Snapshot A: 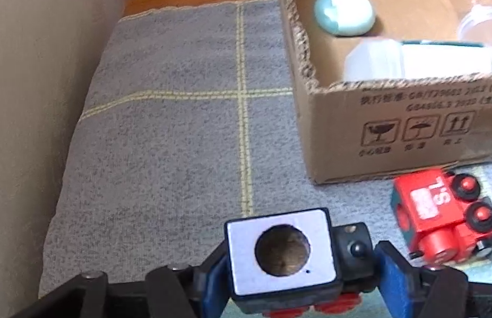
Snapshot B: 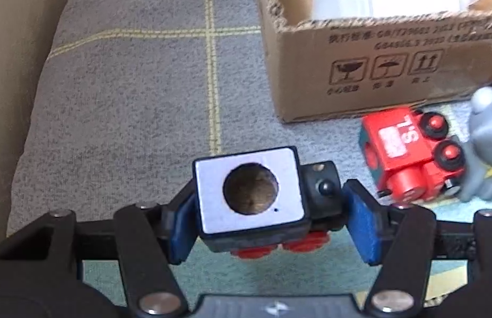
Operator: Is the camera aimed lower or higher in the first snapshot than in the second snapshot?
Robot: Higher
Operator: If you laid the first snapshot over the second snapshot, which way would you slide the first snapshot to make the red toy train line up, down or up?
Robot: Up
